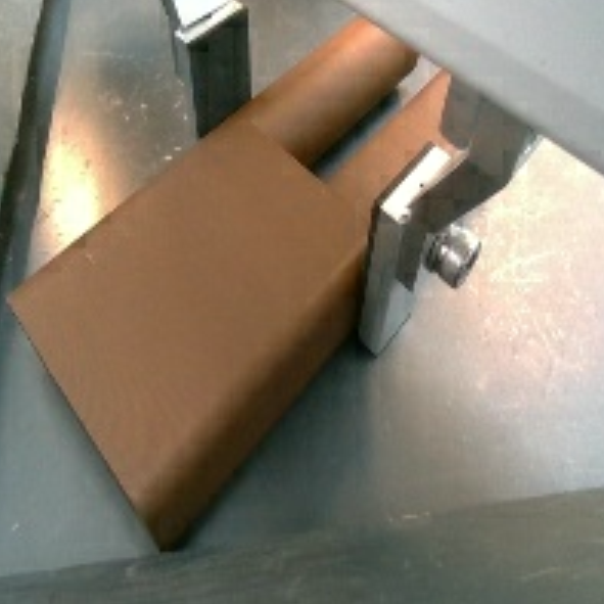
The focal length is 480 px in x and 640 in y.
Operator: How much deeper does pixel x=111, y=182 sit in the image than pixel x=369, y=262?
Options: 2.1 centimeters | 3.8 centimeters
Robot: 3.8 centimeters
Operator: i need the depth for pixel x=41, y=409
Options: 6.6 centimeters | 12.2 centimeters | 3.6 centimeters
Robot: 12.2 centimeters
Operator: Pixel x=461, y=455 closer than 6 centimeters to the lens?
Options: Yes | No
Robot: No
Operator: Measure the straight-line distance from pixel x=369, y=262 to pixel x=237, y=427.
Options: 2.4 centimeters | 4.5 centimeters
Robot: 4.5 centimeters
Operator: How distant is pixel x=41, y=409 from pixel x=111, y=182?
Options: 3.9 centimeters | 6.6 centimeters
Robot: 6.6 centimeters
